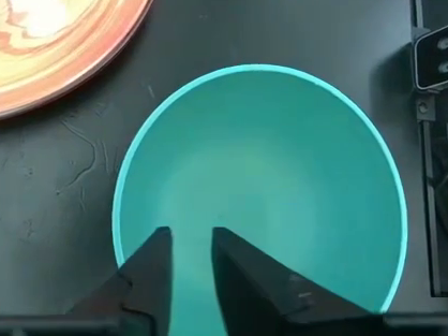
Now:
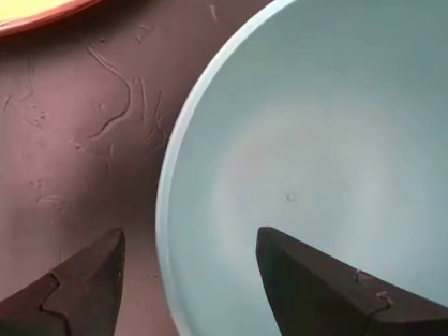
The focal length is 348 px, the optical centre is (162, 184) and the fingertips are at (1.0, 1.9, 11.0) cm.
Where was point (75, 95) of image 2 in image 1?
[54, 155]
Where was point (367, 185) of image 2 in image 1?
[270, 204]
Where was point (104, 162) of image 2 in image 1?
[78, 203]
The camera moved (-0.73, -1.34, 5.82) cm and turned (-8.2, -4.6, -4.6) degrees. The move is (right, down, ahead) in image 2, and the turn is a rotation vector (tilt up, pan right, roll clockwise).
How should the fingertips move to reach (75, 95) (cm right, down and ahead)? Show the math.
Same point in image 1: (54, 155)
Lens distortion: small, but the point shifts too little to triangulate reliably
Depth ≈ 15.7 cm
Right of the camera = (x - centre x) × depth / focal length = (75 - 162) × 15.7 / 348 = -3.9 cm
Down from the camera = (y - centre y) × depth / focal length = (95 - 184) × 15.7 / 348 = -4.0 cm
Offset = (right, down, depth) - fingertips = (-3.9, -4.0, 15.7) - (1.0, 1.9, 11.0) = (-4.9, -5.9, 4.7) cm
Between the fingers? no
